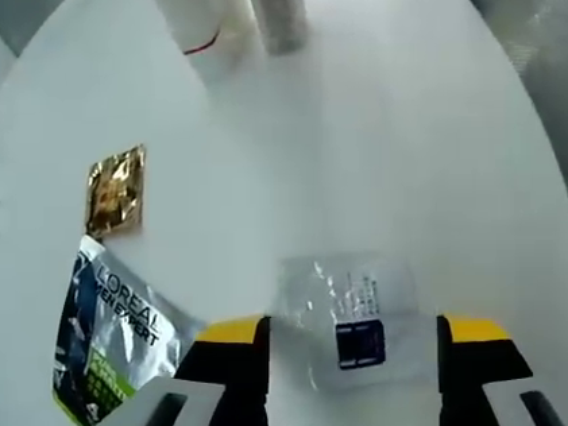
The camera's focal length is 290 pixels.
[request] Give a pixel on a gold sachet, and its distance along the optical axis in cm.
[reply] <116, 193>, 17 centimetres
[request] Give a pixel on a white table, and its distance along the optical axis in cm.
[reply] <425, 135>, 14 centimetres
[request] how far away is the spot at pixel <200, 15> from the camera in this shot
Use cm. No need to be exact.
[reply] about 14 centimetres
